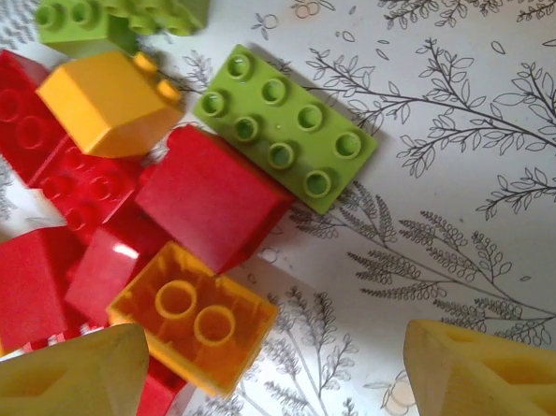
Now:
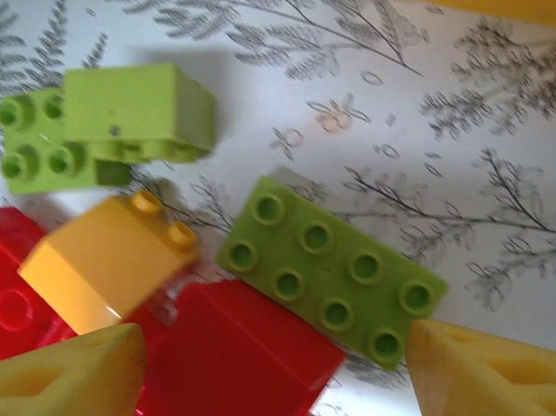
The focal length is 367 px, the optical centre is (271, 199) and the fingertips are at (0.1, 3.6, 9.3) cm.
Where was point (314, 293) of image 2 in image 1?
[265, 137]
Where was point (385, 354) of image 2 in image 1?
[315, 191]
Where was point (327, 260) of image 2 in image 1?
[278, 110]
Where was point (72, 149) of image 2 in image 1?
[91, 4]
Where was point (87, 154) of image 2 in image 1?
[102, 9]
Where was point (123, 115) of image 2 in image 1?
out of view
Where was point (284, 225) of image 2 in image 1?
[248, 81]
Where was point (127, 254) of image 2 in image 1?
[123, 90]
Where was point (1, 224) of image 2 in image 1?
[31, 69]
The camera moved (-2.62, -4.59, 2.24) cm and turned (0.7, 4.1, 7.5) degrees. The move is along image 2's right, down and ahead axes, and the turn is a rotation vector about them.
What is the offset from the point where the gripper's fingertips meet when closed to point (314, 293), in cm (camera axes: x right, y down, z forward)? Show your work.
In image 1: (265, 137)
Lens distortion: small
Without the rotation = (265, 137) rotated by (-0.7, -4.1, -7.5) degrees = (231, 144)
Parallax in y = 144 − 293 = -149 px
Pixels from centre = 144 − 199 = -55 px
Depth = (focal length × move down − pixels from centre × move ahead) ÷ parallax = (367 × (-4.59) − (-55) × 2.24) ÷ (-149) = (-1684.53 − (-123.2)) ÷ (-149) = -1561.33 ÷ (-149) = 10.5 cm
Right of the camera = (x − centre x) × depth ÷ focal length = (314 − 271) × 10.5 ÷ 367 = 1.2 cm
Down from the camera = (y − centre y) × depth ÷ focal length = (293 − 199) × 10.5 ÷ 367 = 2.7 cm
Offset = (right, down, depth) − fingertips = (1.2, 2.7, 10.5) − (0.1, 3.6, 9.3) = (1.1, -0.9, 1.2) cm
If I closed now, would that point be between the fingertips? maybe
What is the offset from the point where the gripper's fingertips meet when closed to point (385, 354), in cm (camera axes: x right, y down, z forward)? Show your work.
In image 1: (315, 191)
Lens distortion: small
Without the rotation = (315, 191) rotated by (-0.7, -4.1, -7.5) degrees = (287, 192)
Parallax in y = 192 − 354 = -162 px
Pixels from centre = 192 − 199 = -7 px
Depth = (focal length × move down − pixels from centre × move ahead) ÷ parallax = (367 × (-4.59) − (-7) × 2.24) ÷ (-162) = (-1684.53 − (-15.68)) ÷ (-162) = -1668.85 ÷ (-162) = 10.3 cm
Right of the camera = (x − centre x) × depth ÷ focal length = (385 − 271) × 10.3 ÷ 367 = 3.2 cm
Down from the camera = (y − centre y) × depth ÷ focal length = (354 − 199) × 10.3 ÷ 367 = 4.4 cm
Offset = (right, down, depth) − fingertips = (3.2, 4.4, 10.3) − (0.1, 3.6, 9.3) = (3.1, 0.8, 1.0) cm
If I closed now, would that point be between the fingertips? maybe
